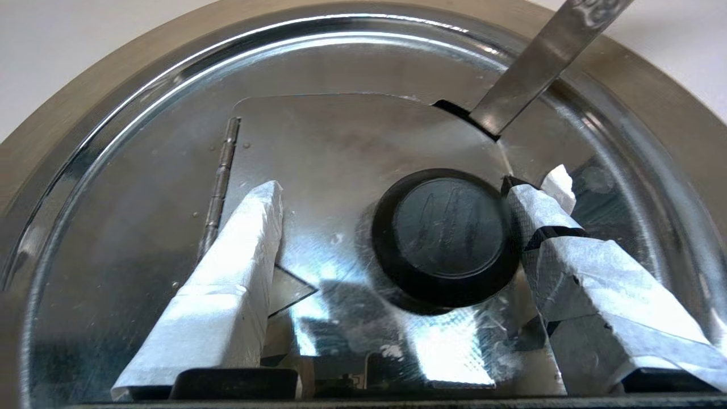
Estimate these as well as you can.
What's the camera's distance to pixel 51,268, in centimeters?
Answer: The depth is 11.5 cm.
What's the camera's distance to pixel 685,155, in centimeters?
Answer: That's 13.2 cm.
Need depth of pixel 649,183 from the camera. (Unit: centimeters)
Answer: Looks like 13.2 cm.
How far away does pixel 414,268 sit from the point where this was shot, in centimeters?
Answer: 10.5 cm, roughly.
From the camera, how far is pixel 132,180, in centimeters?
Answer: The depth is 11.3 cm.
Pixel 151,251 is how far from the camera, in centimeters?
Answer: The depth is 10.2 cm.
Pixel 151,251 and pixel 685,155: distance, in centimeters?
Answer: Looks like 18.2 cm.
